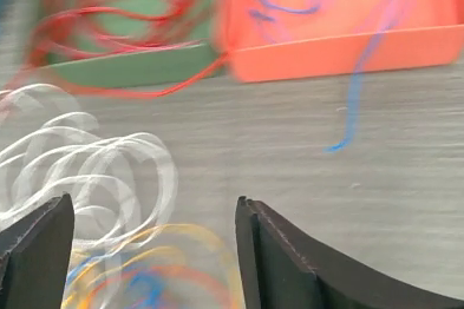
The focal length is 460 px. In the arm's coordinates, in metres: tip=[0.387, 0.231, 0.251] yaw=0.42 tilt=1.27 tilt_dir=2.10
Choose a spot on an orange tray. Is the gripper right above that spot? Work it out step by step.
Orange tray: pixel (351, 52)
Going straight down, the gripper lands at: (262, 288)
Error right in the image ≈ 0.085 m
Error up in the image ≈ 0.163 m
Image right, in the arm's axes = (cos(yaw), sin(yaw)) = (cos(0.42), sin(0.42)) = (0.913, 0.408)
Image up, in the arm's axes = (-sin(yaw), cos(yaw)) = (-0.408, 0.913)
Move = error right * image right + error up * image up = 0.085 * (0.913, 0.408) + 0.163 * (-0.408, 0.913) = (0.011, 0.183) m
Target = tip + move = (0.387, 0.231) + (0.011, 0.183) = (0.398, 0.414) m
Distance to move = sqrt(0.011^2 + 0.183^2) = 0.183 m
Lined up (within 0.02 m)? 0.183 >= 0.02, so no
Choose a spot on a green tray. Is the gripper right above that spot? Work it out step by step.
Green tray: pixel (128, 70)
Going straight down, the gripper lands at: (262, 288)
Error right in the image ≈ -0.100 m
Error up in the image ≈ 0.189 m
Image right, in the arm's axes = (cos(yaw), sin(yaw)) = (cos(0.42), sin(0.42)) = (0.913, 0.408)
Image up, in the arm's axes = (-sin(yaw), cos(yaw)) = (-0.408, 0.913)
Move = error right * image right + error up * image up = -0.100 * (0.913, 0.408) + 0.189 * (-0.408, 0.913) = (-0.168, 0.132) m
Target = tip + move = (0.387, 0.231) + (-0.168, 0.132) = (0.219, 0.363) m
Distance to move = sqrt((-0.168)^2 + 0.132^2) = 0.214 m
Lined up (within 0.02 m)? 0.214 >= 0.02, so no
